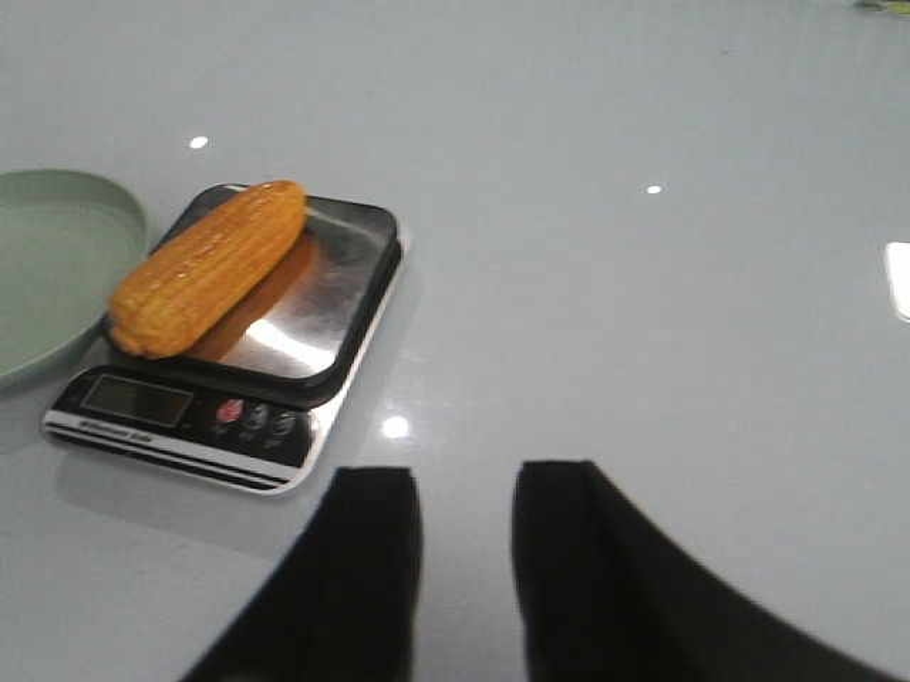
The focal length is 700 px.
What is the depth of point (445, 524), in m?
0.340
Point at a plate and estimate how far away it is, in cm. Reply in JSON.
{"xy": [74, 230], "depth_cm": 47.8}
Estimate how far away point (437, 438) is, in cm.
37.2
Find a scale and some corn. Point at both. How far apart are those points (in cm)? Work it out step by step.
Scale: at (235, 412), depth ≈ 35.5 cm
Corn: at (168, 301), depth ≈ 34.1 cm
Gap across the image ≈ 6.2 cm
Depth gap = 35.5 - 34.1 = 1.4 cm
Total distance = √(gap across the image² + depth gap²) = √(6.2² + 1.4²) = 6.4 cm
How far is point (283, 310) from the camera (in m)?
0.383
